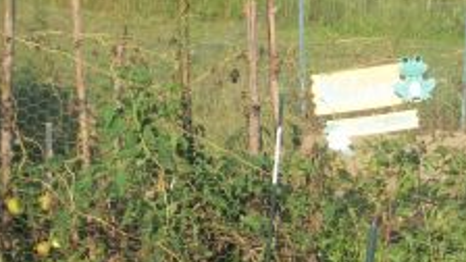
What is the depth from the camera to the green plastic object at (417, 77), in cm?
458.2
